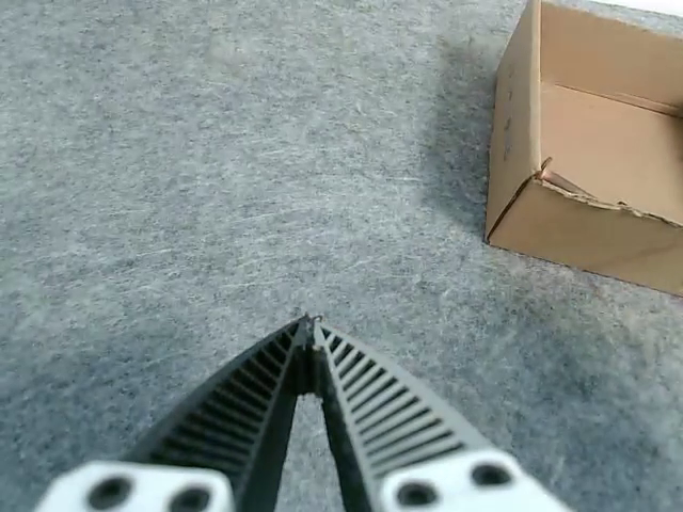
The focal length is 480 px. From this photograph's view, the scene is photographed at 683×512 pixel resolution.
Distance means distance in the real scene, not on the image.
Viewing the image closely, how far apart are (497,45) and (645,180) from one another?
0.142 metres

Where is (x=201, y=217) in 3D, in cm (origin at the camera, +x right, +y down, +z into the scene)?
(-6.6, -1.8, 22.6)

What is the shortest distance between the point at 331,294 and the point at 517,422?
3.59 inches

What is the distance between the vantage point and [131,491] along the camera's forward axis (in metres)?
0.070

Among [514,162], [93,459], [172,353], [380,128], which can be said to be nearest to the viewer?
[93,459]

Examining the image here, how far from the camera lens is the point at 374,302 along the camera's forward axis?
0.213 meters

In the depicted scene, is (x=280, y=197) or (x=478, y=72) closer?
(x=280, y=197)

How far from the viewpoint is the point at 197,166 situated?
0.797 feet

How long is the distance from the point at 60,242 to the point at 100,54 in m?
0.134

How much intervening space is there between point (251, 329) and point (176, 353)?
1.18 inches

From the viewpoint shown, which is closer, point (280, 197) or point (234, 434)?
point (234, 434)

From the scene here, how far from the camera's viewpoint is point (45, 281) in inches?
7.76

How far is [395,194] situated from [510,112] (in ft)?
0.250

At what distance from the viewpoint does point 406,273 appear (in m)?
0.224

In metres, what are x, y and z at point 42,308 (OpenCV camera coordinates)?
(-0.118, 0.021, 0.190)

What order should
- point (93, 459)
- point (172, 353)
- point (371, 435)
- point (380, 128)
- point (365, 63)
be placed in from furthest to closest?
point (365, 63), point (380, 128), point (172, 353), point (93, 459), point (371, 435)

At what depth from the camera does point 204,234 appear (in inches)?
8.70

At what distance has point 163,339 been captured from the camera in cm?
19.0

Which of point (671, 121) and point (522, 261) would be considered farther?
point (671, 121)

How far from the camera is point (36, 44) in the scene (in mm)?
278

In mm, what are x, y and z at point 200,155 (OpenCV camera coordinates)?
(-73, -52, 247)

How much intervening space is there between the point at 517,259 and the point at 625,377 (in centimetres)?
6.9

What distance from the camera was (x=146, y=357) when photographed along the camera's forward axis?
185 mm
